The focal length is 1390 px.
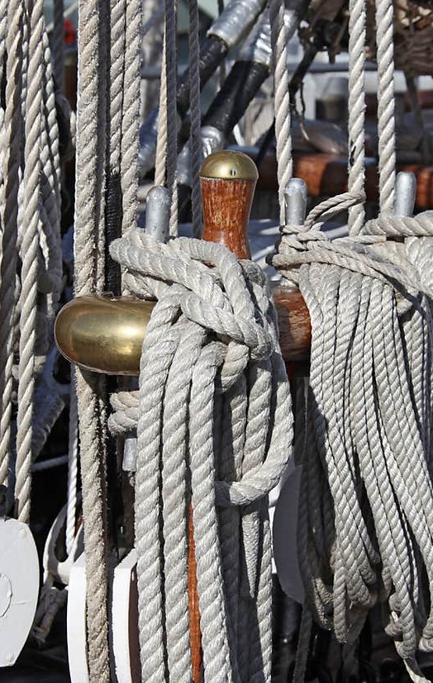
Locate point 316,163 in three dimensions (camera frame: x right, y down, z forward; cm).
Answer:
(29, -52, 402)

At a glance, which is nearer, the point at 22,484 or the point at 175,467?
the point at 175,467

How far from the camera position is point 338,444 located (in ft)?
5.79

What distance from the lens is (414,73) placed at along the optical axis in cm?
444

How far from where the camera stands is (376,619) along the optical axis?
128 inches

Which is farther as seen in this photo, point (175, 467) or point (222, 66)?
point (222, 66)

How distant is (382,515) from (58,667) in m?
1.54

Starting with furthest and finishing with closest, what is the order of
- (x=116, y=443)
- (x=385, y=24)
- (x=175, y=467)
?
(x=385, y=24)
(x=116, y=443)
(x=175, y=467)

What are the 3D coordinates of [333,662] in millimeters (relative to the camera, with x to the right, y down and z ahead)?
(228, 627, 2718)

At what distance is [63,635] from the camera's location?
10.7 feet

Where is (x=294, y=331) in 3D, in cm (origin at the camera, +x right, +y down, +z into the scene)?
(10, -1, 176)

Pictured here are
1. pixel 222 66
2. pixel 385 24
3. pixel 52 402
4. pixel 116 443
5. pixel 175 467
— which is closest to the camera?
pixel 175 467

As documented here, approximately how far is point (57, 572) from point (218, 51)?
1550 millimetres

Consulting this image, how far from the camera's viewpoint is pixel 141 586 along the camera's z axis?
1592mm

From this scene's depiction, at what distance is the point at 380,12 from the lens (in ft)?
7.21

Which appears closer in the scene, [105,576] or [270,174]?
[105,576]

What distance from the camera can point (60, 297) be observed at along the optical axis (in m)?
2.79

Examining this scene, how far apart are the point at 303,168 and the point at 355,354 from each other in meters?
2.34

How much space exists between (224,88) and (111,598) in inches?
81.8

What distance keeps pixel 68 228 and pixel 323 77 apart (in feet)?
12.8

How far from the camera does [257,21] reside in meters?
3.66

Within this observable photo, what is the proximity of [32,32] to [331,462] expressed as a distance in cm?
73

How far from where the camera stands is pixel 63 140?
8.13 feet
